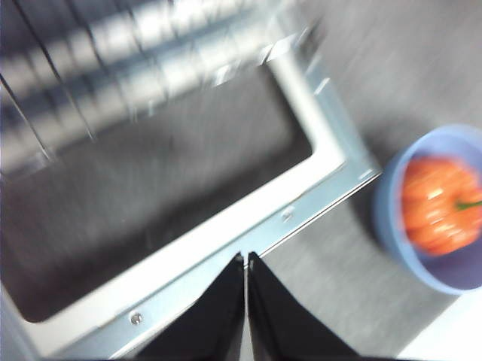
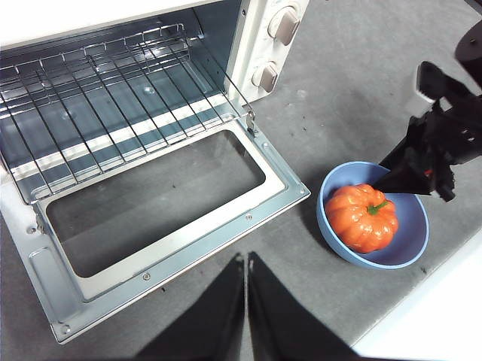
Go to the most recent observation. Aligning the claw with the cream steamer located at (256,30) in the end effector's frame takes 0.9 centimetres right and 9.3 centimetres up.
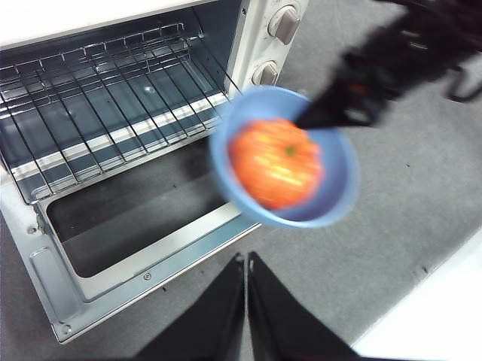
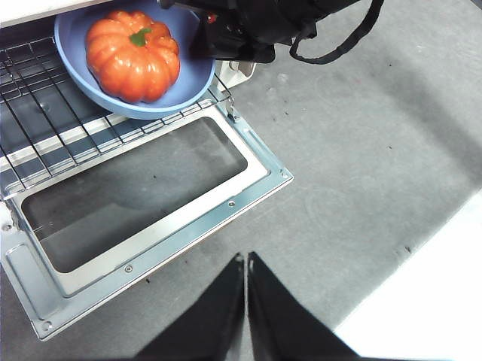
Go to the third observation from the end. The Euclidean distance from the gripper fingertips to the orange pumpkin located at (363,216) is 30.5 centimetres.
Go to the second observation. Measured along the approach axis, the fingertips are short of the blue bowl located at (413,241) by 24.8 centimetres.
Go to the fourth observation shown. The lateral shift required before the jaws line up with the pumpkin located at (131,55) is 10.2 centimetres left.
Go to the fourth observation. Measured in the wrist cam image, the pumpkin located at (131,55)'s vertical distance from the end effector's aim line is 6.9 centimetres up.
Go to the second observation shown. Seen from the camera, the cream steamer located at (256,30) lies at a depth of 36.5 centimetres.
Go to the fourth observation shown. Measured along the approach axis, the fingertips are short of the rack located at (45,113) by 27.5 centimetres.
